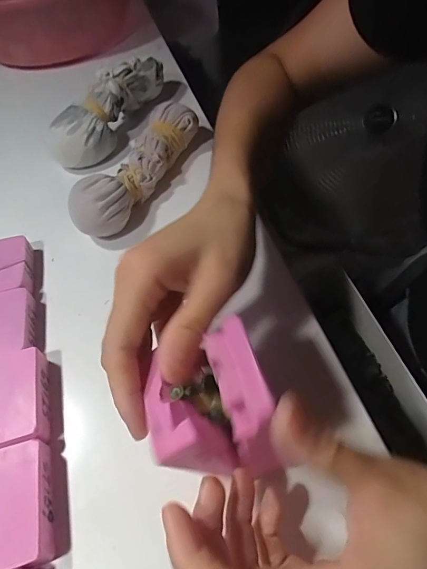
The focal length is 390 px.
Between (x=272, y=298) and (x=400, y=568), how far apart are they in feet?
0.57

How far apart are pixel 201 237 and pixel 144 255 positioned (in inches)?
1.13

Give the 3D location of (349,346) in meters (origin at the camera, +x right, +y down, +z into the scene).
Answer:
(0.114, 0.052, 0.330)

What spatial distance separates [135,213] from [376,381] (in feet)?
0.80

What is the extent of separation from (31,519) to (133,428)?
7.6cm

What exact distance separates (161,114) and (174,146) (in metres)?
0.03

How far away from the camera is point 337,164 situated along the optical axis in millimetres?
986

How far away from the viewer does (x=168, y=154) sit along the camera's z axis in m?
0.36

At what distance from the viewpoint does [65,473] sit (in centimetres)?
22.6

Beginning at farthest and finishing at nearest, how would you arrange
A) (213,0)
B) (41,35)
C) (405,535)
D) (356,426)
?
(213,0) → (41,35) → (356,426) → (405,535)

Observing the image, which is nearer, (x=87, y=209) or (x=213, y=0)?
(x=87, y=209)

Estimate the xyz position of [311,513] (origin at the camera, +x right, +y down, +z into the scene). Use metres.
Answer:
(0.051, 0.119, 0.204)

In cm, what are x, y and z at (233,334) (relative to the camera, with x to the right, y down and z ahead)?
(0.9, 2.3, 18.1)

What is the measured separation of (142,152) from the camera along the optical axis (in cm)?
34.4

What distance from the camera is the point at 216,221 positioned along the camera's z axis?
197mm

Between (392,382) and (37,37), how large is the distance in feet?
1.76

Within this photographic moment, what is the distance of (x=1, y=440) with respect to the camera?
8.56 inches

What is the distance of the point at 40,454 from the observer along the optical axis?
216 millimetres

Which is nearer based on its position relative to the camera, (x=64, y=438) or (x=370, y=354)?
(x=64, y=438)

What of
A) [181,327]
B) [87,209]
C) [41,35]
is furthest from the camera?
[41,35]

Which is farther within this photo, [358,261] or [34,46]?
[358,261]

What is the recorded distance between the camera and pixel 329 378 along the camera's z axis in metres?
0.25

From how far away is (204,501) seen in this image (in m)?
0.17
